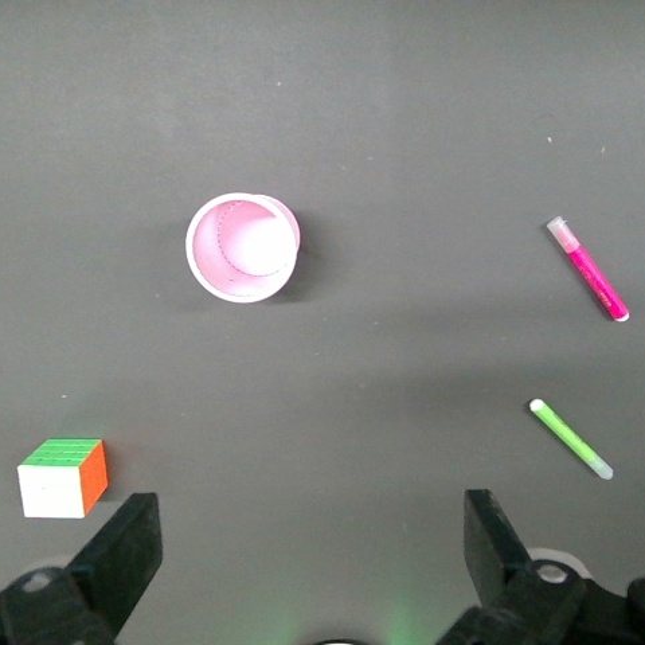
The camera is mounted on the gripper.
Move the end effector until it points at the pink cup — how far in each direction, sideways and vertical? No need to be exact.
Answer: Left 4 inches / up 5 inches.
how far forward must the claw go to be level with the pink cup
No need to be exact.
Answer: 14 inches.
